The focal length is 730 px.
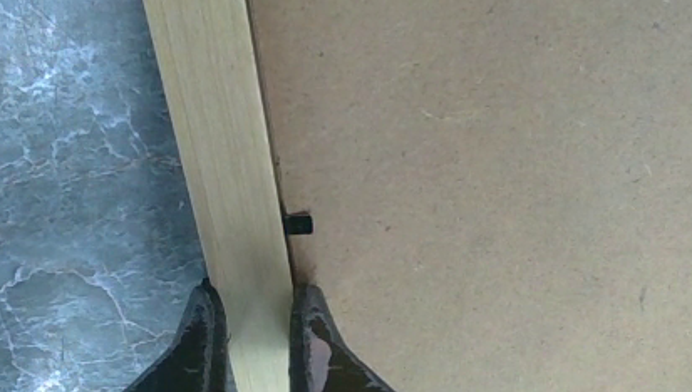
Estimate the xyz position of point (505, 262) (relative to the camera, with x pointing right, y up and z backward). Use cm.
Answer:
(3.4, -1.4, -16.0)

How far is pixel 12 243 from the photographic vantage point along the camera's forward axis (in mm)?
140

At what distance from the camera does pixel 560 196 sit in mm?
154

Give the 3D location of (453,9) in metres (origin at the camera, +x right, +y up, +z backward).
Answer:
(0.019, 0.033, -0.132)

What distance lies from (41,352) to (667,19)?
14.4cm

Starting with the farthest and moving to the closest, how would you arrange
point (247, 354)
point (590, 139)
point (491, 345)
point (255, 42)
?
point (491, 345) > point (590, 139) > point (255, 42) > point (247, 354)

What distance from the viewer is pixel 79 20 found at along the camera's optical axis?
0.398 ft

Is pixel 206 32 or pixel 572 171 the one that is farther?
pixel 572 171

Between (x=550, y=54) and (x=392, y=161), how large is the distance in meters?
0.035

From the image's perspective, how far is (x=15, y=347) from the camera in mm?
153

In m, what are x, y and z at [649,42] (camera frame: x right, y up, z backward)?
(0.056, 0.028, -0.141)

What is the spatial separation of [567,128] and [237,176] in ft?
0.217

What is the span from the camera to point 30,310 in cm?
14.9

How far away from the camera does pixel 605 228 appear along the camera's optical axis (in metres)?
0.160

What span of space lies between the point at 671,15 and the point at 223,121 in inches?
3.31

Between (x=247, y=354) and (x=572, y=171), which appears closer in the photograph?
(x=247, y=354)

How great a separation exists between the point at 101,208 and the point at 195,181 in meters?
0.026

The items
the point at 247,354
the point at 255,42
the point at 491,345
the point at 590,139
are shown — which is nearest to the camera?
the point at 247,354

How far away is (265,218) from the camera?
13.2cm

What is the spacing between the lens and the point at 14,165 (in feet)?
0.433

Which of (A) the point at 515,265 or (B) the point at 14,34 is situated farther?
(A) the point at 515,265

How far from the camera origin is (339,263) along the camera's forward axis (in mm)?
154

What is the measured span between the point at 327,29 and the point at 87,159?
0.051 m
